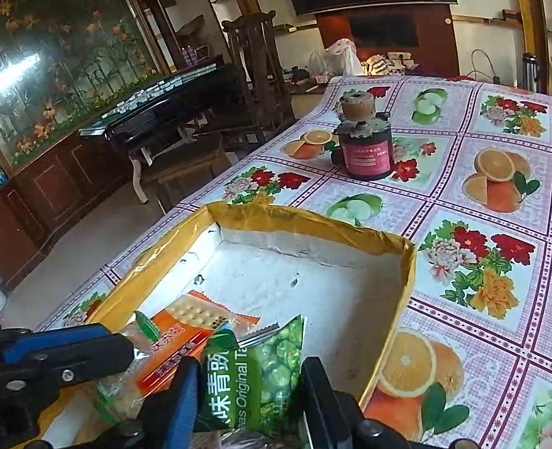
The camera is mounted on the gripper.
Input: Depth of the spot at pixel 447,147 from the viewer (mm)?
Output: approximately 332 mm
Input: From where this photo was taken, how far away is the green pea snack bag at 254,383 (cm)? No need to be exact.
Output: approximately 10 cm
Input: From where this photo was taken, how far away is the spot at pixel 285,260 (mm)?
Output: approximately 266 mm
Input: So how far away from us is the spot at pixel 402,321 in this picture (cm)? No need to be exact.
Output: approximately 20 cm
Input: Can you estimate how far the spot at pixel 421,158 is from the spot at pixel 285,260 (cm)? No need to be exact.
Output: approximately 20 cm
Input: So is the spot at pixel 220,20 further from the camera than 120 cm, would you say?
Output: yes
